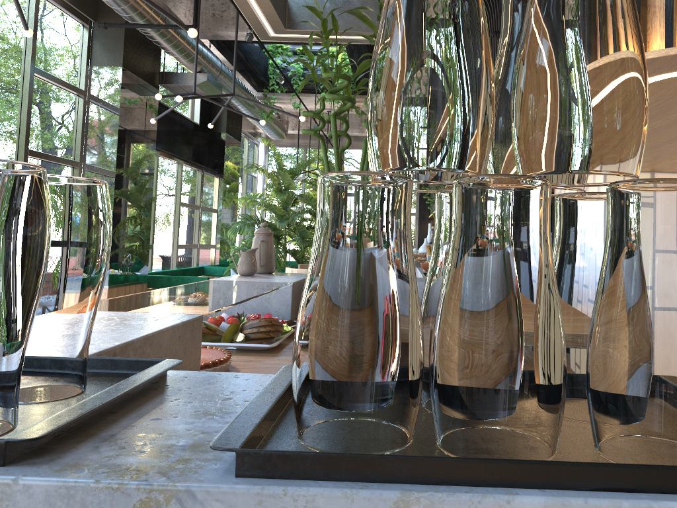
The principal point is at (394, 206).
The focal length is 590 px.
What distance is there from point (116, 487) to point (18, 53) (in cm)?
643

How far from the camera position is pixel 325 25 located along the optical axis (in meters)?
2.24

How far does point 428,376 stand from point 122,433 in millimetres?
258

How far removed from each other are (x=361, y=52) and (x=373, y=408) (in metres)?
8.25

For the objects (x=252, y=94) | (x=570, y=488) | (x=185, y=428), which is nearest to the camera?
(x=570, y=488)

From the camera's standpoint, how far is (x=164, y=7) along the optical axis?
6184mm

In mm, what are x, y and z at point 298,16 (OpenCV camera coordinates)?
(-440, -871, 2680)

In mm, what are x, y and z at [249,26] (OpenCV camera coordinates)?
(-1328, -1648, 5368)

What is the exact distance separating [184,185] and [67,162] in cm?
357

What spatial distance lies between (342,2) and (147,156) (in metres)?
5.61

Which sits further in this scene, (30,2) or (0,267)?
(30,2)

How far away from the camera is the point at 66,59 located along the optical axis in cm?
637

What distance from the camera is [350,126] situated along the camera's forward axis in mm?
14108

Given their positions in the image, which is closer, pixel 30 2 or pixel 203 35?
pixel 30 2

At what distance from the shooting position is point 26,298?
1.47 feet

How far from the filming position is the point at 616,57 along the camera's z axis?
0.42 metres

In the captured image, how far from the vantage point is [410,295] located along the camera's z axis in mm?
450

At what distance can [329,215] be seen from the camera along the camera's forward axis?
1.47 ft

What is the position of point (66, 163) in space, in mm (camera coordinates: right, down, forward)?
(-3541, -467, 6335)

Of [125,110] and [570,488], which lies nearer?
[570,488]

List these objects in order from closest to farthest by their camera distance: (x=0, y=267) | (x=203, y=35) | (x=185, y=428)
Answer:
(x=0, y=267) < (x=185, y=428) < (x=203, y=35)

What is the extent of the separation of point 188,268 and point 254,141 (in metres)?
5.31

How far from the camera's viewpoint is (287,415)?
516mm
